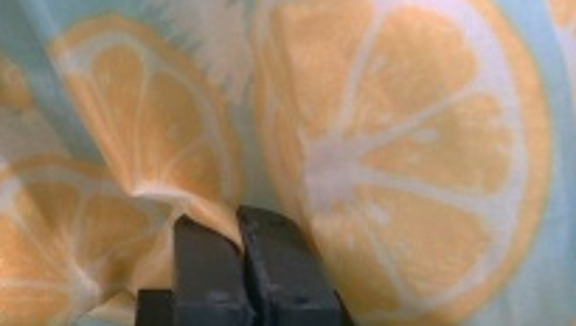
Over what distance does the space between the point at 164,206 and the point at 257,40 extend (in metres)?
0.03

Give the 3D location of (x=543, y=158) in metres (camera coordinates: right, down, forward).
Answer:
(0.029, 0.000, 0.076)

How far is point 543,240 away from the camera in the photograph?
7.6cm

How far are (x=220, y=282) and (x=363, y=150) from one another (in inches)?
0.93

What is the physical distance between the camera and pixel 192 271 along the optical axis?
0.245 feet

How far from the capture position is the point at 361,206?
0.08m

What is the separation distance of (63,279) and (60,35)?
0.04 metres

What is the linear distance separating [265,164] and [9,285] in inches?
1.60

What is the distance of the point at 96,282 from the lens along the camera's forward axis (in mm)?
88

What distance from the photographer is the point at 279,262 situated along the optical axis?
0.251 feet

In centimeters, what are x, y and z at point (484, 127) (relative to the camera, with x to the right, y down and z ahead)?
(2.2, -0.4, 7.5)

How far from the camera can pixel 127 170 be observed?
8.5 centimetres

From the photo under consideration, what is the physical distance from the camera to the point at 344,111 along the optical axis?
0.08 m

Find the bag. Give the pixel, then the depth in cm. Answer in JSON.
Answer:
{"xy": [397, 122], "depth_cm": 7.7}

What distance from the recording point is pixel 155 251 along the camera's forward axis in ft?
0.29
